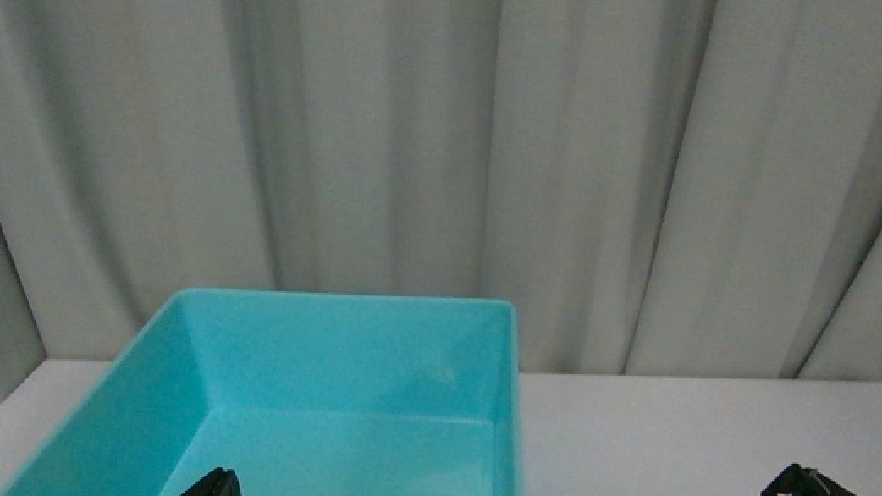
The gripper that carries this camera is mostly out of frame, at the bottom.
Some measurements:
how far from the turquoise plastic bin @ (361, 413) are the gripper tips right now
I need it in centimetres. Reply in plain English. Measured from the fingertips, the turquoise plastic bin is 41.8 centimeters away.
